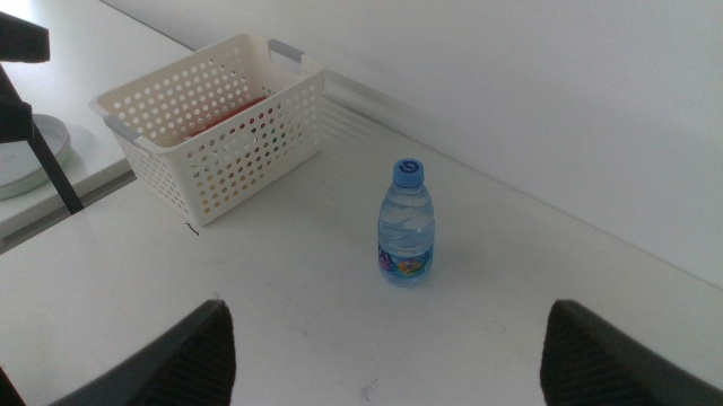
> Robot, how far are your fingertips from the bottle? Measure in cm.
about 41.1 cm
